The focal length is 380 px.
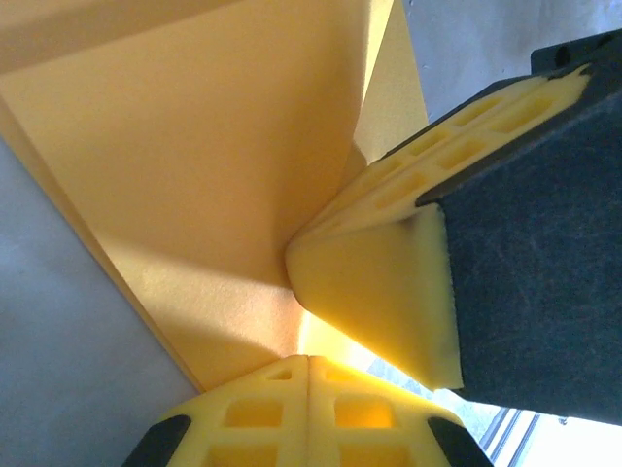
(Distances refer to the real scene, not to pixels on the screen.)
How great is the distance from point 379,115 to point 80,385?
9.0 cm

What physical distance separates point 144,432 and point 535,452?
276 mm

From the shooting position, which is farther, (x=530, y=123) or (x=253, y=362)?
(x=253, y=362)

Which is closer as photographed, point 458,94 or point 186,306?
point 186,306

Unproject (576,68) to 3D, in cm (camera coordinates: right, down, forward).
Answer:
(5.2, -3.2, 7.2)

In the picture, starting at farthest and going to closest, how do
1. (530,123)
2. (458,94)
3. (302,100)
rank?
(458,94) → (302,100) → (530,123)

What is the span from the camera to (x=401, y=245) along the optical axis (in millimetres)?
59

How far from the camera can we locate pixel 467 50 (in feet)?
0.42

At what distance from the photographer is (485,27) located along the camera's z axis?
13.4 centimetres

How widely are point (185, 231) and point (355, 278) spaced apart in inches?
1.28

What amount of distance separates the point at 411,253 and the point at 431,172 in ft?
0.07

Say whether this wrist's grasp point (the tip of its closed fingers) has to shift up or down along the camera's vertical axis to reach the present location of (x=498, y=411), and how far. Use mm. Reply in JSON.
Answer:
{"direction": "down", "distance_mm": 54}

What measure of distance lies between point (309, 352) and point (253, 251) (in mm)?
32

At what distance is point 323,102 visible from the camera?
0.09 m

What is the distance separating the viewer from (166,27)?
0.06 metres

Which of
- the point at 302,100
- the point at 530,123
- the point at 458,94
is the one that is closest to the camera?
the point at 530,123

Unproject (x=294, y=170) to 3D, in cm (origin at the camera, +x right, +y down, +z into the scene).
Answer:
(-0.2, -1.5, 8.5)

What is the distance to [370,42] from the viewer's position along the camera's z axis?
0.10 m

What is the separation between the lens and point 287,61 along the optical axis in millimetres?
80

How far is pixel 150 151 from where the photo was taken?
0.211 ft

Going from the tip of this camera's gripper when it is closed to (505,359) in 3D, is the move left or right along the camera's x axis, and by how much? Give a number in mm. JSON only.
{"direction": "right", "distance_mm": 31}

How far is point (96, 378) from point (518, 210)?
0.07m

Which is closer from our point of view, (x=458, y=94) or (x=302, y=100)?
(x=302, y=100)

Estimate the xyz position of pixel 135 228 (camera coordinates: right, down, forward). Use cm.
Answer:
(-2.9, -0.1, 6.4)

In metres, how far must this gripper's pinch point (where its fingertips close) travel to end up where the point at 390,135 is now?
0.07

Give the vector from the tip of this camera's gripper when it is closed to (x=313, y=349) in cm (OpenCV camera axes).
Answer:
(0.1, -0.6, 0.3)

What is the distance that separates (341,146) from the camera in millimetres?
94
